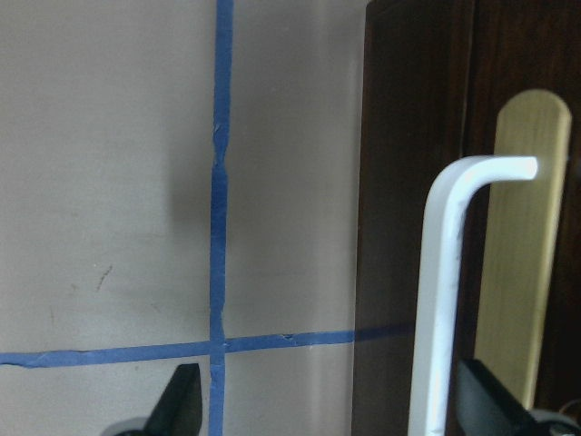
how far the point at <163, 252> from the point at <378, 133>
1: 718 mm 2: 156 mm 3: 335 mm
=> 2: 156 mm
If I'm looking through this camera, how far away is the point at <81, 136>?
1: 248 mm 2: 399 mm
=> 1: 248 mm
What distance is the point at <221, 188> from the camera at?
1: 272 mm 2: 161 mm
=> 1: 272 mm
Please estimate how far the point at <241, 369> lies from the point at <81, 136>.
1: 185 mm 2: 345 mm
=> 1: 185 mm
